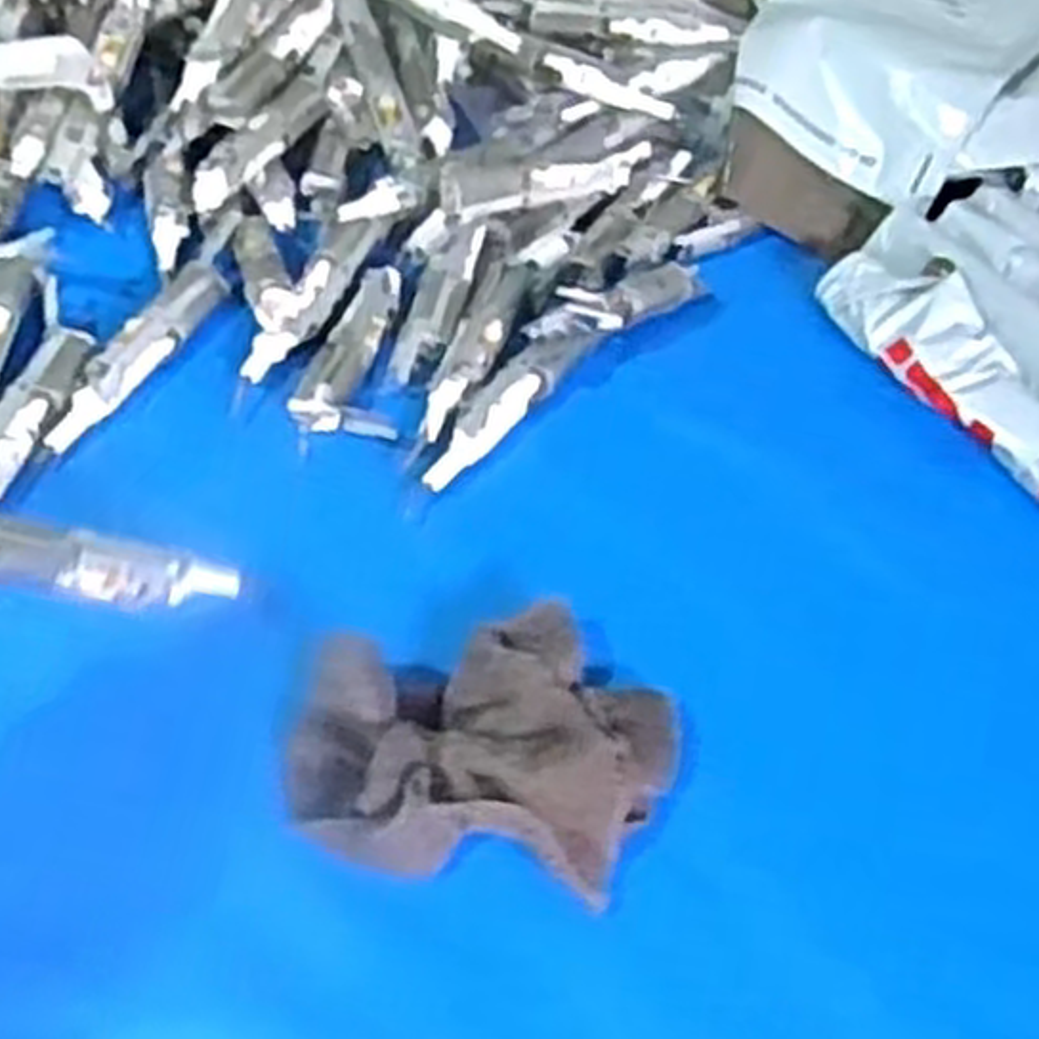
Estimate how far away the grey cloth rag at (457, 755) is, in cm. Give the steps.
Opposite edges: (282, 757), (679, 757)
Actual span ≈ 12.9 cm
Span in the image = 679 − 282 = 397 px
Focal length ≈ 1480 px
Distance = focal length × actual span / span in the image = 1480 × 12.9 / 397 = 48.1 cm
